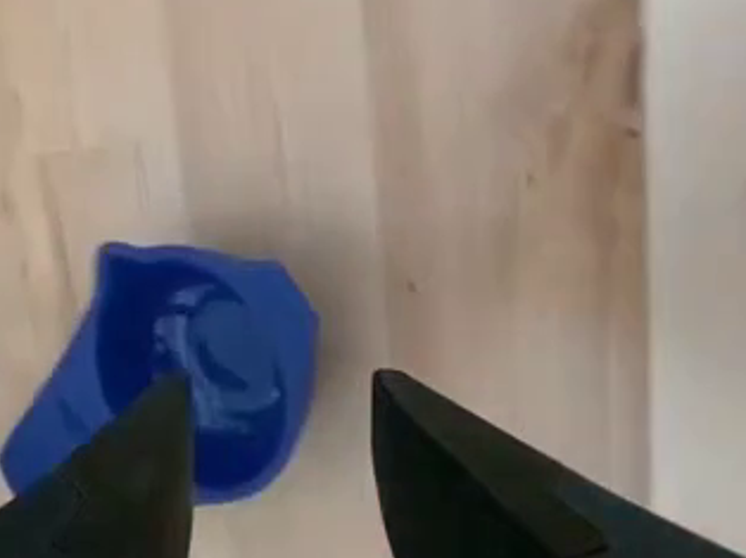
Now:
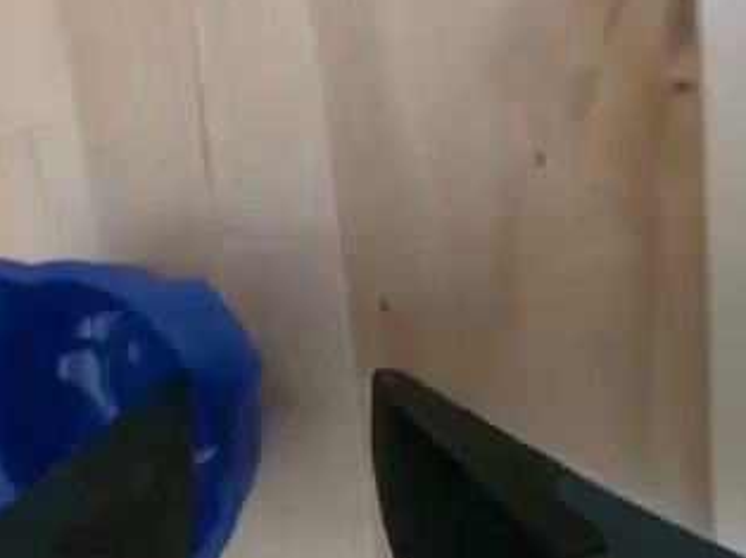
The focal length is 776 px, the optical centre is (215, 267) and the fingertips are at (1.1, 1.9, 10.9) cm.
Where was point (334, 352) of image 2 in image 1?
[373, 321]
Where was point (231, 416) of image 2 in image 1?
[289, 371]
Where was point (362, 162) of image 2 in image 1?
[399, 176]
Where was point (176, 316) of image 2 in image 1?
[255, 290]
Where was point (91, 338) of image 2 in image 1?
[183, 304]
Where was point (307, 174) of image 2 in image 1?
[357, 181]
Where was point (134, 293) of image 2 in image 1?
[226, 271]
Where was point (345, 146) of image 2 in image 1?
[387, 162]
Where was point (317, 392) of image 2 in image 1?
[358, 352]
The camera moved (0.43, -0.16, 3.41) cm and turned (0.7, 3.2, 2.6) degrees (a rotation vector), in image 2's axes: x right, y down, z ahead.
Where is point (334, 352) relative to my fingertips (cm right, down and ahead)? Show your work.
Same point in image 1: (373, 321)
Lens distortion: small
With the camera's turn undone = (373, 321) rotated by (-0.7, -3.2, -2.6) degrees = (331, 324)
Shift in y = 324 - 352 = -28 px
Pixels from centre = 324 - 267 = 57 px
Depth = (focal length * move down - pixels from centre * move ahead) / shift = (776 * (-0.16) - 57 * 3.41) / (-28) = (-124.16 - 194.37) / (-28) = -318.53 / (-28) = 11.4 cm
Right of the camera = (x - centre x) * depth / focal length = (334 - 215) * 11.4 / 776 = 1.7 cm
Down from the camera = (y - centre y) * depth / focal length = (352 - 267) * 11.4 / 776 = 1.2 cm
Offset = (right, down, depth) - fingertips = (1.7, 1.2, 11.4) - (1.1, 1.9, 10.9) = (0.6, -0.7, 0.5) cm
Between the fingers? maybe
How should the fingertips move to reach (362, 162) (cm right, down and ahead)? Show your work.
Same point in image 1: (399, 176)
Lens distortion: small
With the camera's turn undone = (399, 176) rotated by (-0.7, -3.2, -2.6) degrees = (350, 179)
Shift in y = 179 - 162 = 17 px
Pixels from centre = 179 - 267 = -88 px
Depth = (focal length * move down - pixels from centre * move ahead) / shift = (776 * (-0.16) - (-88) * 3.41) / 17 = (-124.16 - (-300.08)) / 17 = 175.92 / 17 = 10.3 cm
Right of the camera = (x - centre x) * depth / focal length = (362 - 215) * 10.3 / 776 = 2.0 cm
Down from the camera = (y - centre y) * depth / focal length = (162 - 267) * 10.3 / 776 = -1.4 cm
Offset = (right, down, depth) - fingertips = (2.0, -1.4, 10.3) - (1.1, 1.9, 10.9) = (0.9, -3.3, -0.6) cm
Between the fingers? no
